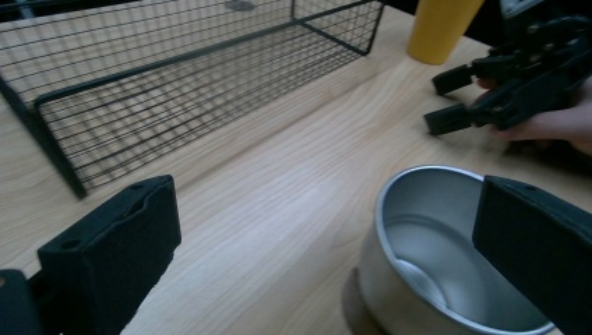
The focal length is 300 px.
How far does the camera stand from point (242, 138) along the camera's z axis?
0.272 m

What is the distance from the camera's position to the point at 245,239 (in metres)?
0.205

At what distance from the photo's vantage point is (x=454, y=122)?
287mm

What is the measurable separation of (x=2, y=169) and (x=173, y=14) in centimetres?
28.0

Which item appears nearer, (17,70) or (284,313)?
(284,313)

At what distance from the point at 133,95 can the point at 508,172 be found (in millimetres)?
368

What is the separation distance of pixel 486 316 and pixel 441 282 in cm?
3.3

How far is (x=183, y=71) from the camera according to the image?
332mm

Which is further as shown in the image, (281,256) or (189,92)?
(189,92)

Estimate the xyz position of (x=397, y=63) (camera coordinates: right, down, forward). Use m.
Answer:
(0.138, -0.142, 0.412)

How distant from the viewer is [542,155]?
0.309 m

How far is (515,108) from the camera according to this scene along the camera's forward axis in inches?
9.86

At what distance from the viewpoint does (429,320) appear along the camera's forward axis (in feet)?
0.362

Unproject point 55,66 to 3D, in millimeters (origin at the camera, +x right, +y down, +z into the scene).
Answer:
(-250, -106, 312)

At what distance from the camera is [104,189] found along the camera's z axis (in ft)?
0.714

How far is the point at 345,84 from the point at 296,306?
0.260 metres

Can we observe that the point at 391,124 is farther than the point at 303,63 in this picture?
No

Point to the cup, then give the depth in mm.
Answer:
[440, 257], 185 mm
